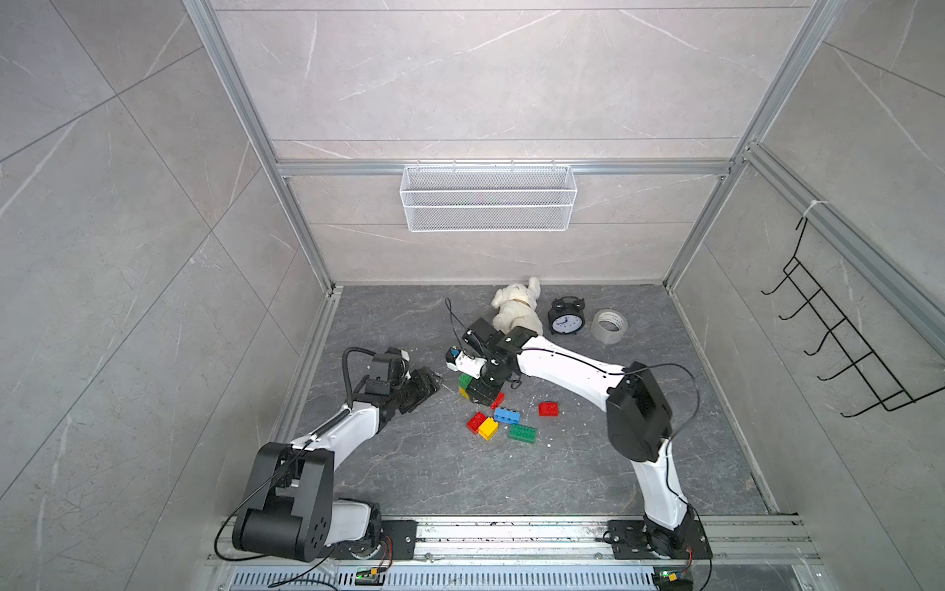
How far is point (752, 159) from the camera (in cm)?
87.0
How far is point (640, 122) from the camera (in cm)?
86.4
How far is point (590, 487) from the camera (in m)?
0.82
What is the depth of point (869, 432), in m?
0.64
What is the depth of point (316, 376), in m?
1.02
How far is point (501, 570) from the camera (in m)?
0.72
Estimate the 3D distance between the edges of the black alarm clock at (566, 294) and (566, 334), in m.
0.13
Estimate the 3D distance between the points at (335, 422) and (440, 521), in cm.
39.1
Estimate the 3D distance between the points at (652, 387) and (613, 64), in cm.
68.8
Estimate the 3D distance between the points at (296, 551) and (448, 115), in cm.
87.1
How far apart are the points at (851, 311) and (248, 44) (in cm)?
130.3
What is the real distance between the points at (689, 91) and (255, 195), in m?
1.04
